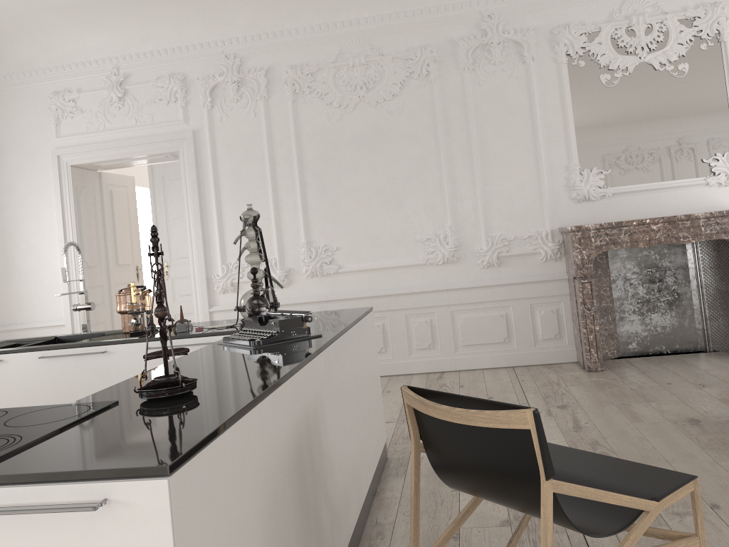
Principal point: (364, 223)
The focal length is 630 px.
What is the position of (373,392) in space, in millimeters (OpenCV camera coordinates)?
(48, 920, 3415)

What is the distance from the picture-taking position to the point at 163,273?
1901 mm

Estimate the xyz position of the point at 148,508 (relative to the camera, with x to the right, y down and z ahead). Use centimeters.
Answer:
(-38, 50, 111)

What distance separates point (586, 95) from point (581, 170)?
70 centimetres

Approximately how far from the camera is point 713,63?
566 centimetres

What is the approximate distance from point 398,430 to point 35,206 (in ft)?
15.3

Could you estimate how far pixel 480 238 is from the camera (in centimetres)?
592

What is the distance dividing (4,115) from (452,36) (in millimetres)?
4762

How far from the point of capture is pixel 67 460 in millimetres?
1210

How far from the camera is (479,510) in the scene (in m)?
2.85

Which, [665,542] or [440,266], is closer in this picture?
[665,542]

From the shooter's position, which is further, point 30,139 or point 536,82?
point 30,139

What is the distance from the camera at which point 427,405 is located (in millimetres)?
1903

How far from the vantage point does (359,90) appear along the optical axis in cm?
611

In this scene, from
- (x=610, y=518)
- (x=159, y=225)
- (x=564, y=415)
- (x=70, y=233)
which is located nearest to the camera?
(x=610, y=518)

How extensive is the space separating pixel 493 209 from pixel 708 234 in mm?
1792

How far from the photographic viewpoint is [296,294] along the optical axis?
6.17 metres

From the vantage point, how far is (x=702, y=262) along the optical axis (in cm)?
566

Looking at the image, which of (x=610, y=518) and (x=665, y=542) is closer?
(x=610, y=518)

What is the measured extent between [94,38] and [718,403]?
6.37 m

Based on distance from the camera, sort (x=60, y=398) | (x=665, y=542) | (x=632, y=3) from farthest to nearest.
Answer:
1. (x=632, y=3)
2. (x=60, y=398)
3. (x=665, y=542)

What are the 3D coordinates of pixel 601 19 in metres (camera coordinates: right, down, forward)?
(2.18, -1.88, 5.81)

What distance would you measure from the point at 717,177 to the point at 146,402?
5.48 meters
